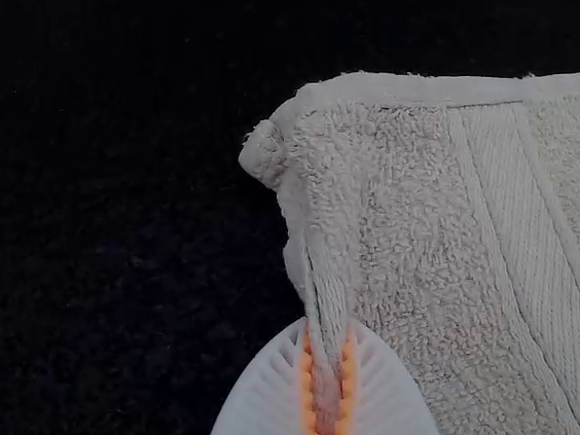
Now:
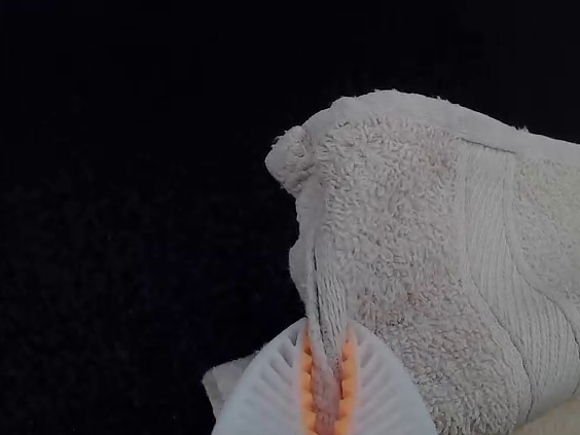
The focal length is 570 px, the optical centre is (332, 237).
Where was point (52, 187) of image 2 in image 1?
out of view
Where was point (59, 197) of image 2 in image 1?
out of view
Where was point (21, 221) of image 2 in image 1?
out of view
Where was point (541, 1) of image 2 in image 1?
out of view
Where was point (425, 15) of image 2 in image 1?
out of view
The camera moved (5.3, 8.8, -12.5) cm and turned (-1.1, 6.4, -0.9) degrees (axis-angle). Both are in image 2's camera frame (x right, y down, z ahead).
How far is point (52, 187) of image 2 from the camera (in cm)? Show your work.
Match in image 1: out of view, so can't triangulate
Depth ≈ 20.2 cm
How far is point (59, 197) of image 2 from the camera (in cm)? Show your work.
Match in image 1: out of view, so can't triangulate
Depth ≈ 20.0 cm
